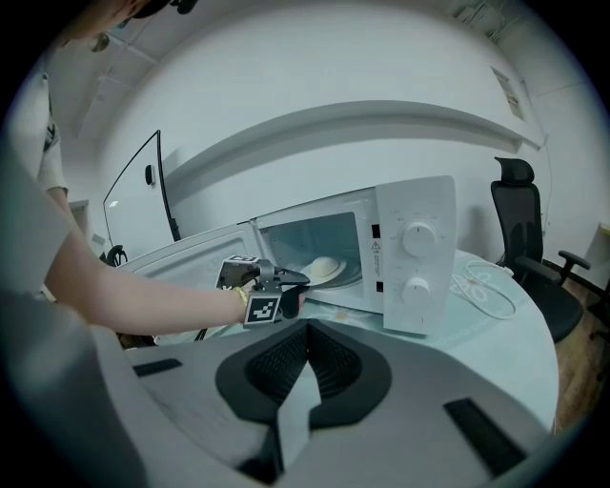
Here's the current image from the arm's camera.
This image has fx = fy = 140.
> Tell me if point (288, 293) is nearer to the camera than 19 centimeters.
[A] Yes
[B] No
[B]
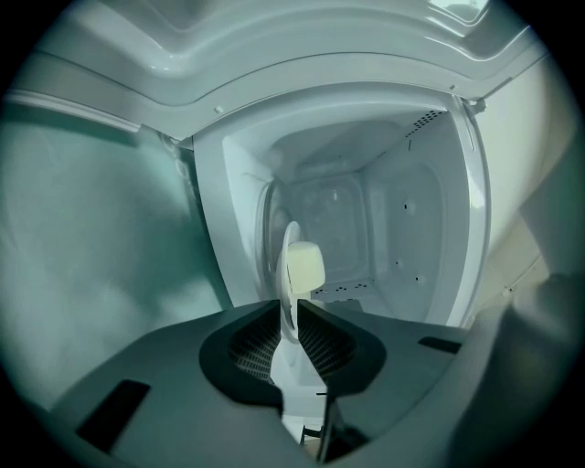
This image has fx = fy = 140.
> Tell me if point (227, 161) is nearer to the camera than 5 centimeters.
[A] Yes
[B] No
[B]
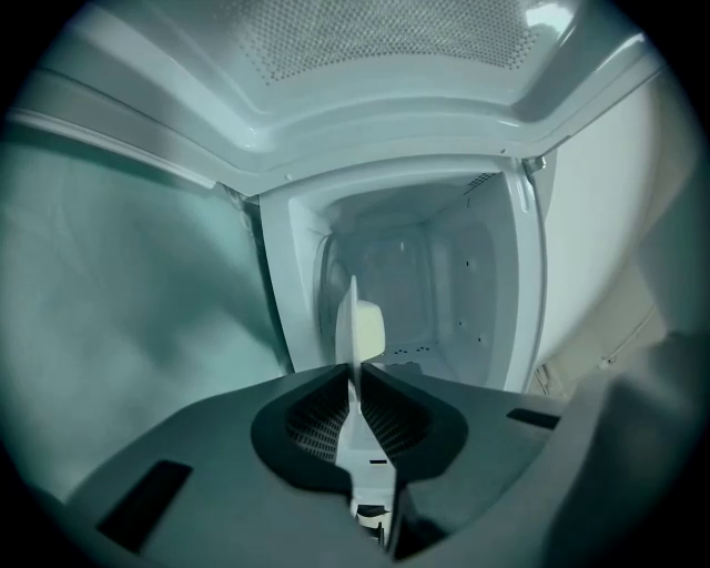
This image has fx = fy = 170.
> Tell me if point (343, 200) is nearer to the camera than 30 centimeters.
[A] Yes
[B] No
[A]
